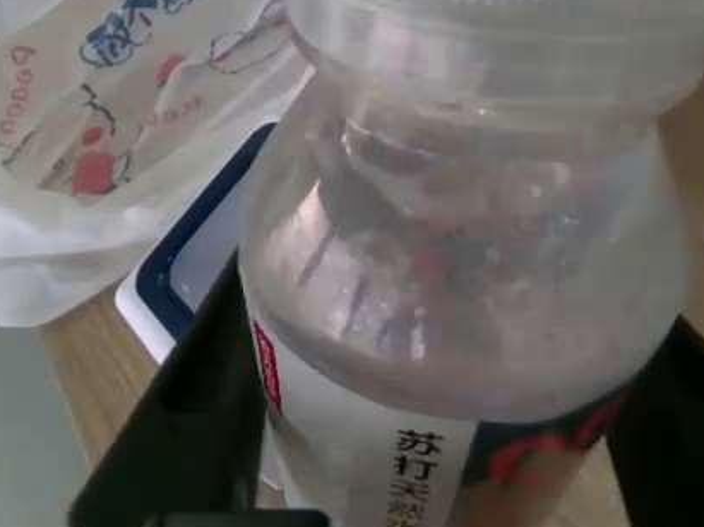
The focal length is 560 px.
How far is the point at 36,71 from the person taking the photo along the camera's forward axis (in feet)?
1.307

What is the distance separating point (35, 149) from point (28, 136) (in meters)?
0.011

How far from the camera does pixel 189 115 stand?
376 millimetres

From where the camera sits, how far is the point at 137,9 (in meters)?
0.390

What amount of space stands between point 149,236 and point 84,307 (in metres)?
0.072

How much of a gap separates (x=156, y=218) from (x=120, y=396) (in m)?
0.088

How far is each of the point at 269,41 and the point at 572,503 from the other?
13.09 inches

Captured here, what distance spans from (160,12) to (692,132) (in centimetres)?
34.3

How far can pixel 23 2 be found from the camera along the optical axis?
37.8 cm

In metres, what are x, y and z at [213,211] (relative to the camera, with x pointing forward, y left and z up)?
(0.226, 0.055, 0.021)

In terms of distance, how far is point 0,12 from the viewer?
0.376 meters

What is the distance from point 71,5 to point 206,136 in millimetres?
140

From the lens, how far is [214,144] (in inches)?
13.45

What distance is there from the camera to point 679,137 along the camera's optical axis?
23.2cm

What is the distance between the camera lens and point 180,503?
0.068 m

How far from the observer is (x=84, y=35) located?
1.288ft

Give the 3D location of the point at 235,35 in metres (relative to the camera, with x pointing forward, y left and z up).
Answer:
(0.395, 0.081, 0.160)

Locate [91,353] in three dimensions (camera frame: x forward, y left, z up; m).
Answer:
(0.295, 0.136, -0.047)

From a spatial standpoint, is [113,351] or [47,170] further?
[47,170]
